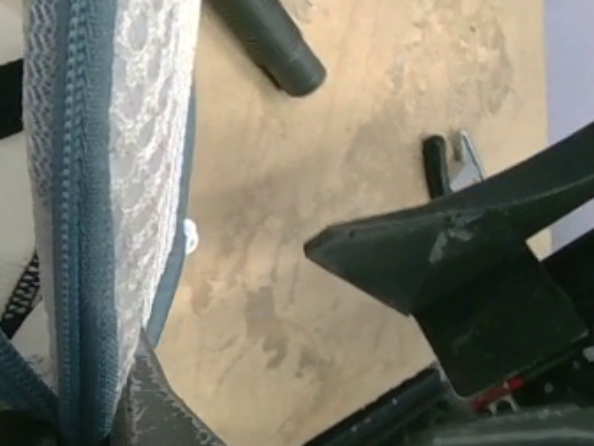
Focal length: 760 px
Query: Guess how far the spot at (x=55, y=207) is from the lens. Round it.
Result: It's 0.08 meters away.
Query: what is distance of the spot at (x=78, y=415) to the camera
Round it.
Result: I'd estimate 0.09 meters.
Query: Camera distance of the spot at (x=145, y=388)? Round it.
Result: Roughly 0.11 meters from the viewpoint.
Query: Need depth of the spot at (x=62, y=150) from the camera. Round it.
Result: About 0.08 meters from the camera.
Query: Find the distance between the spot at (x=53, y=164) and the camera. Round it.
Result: 0.08 meters.
